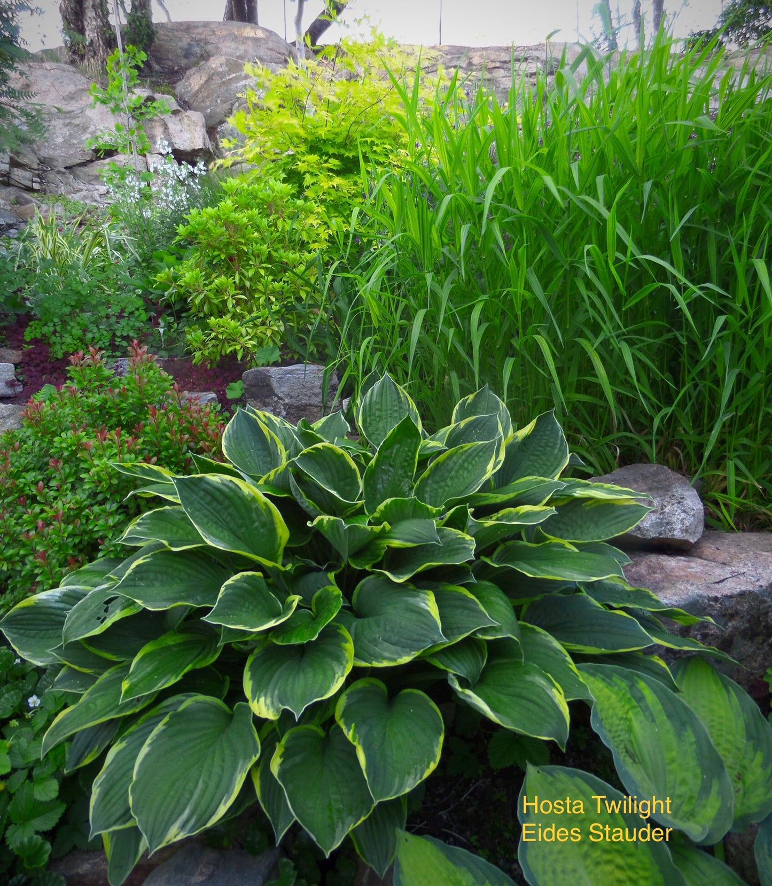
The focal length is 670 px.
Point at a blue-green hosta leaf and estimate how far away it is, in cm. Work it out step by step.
Location: (661, 750)
Opposite edges: (595, 665), (724, 833)
Size in the image = √((724 − 595)² + (833 − 665)²) = 212 px
Actual size ≈ 27.2 cm
Depth = focal length × actual size / size in the image = 670 × 27.2 / 212 = 86.0 cm
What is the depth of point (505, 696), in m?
0.940
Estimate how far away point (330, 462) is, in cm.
111.4
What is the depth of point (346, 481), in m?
1.121
